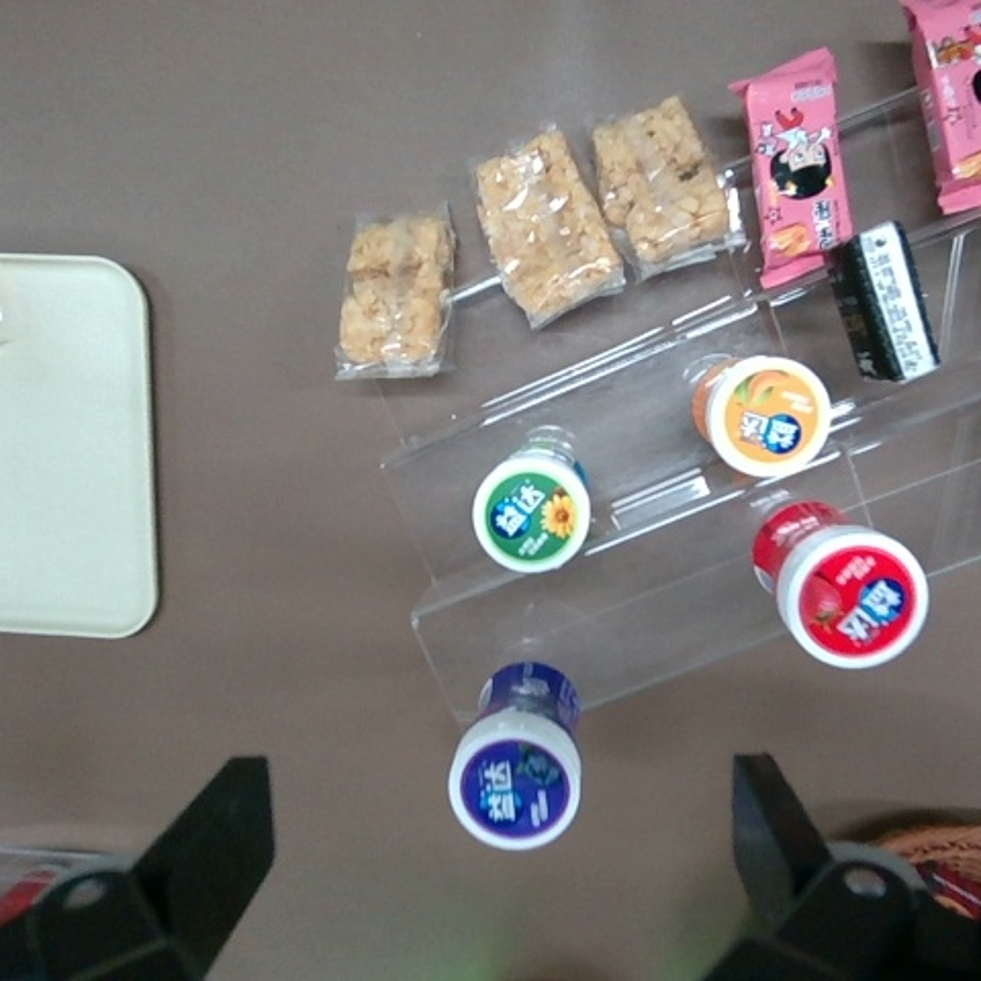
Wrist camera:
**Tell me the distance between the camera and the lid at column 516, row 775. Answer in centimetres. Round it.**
32

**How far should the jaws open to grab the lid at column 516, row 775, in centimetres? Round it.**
5

